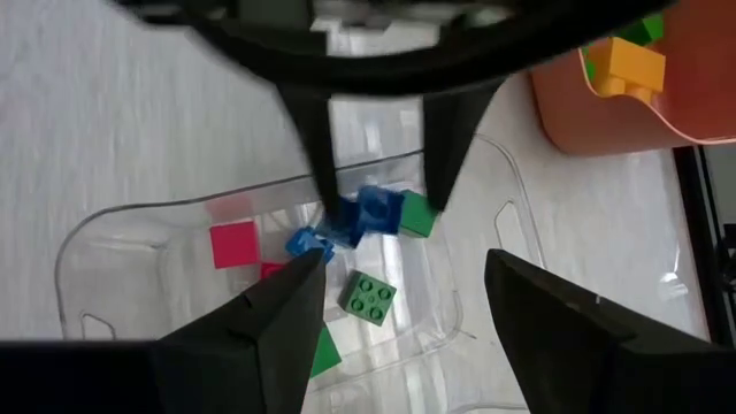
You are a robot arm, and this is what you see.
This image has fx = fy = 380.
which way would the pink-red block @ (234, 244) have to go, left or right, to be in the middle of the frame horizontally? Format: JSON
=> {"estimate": "right"}
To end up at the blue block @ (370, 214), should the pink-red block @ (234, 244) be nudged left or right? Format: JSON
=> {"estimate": "right"}
